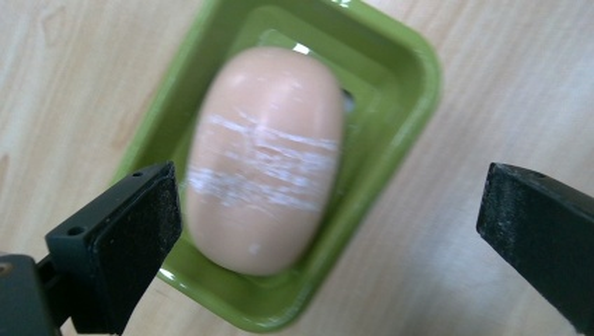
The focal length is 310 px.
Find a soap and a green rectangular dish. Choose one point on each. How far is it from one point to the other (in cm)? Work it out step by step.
Soap: at (262, 163), depth ≈ 11.2 cm
Green rectangular dish: at (378, 56), depth ≈ 11.9 cm
Offset across the image ≈ 6.1 cm
Depth offset = 11.9 - 11.2 = 0.7 cm
Distance = √(offset across the image² + depth offset²) = √(6.1² + 0.7²) = 6.1 cm
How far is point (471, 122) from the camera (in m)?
0.136
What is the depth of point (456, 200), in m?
0.139
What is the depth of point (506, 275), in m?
0.140
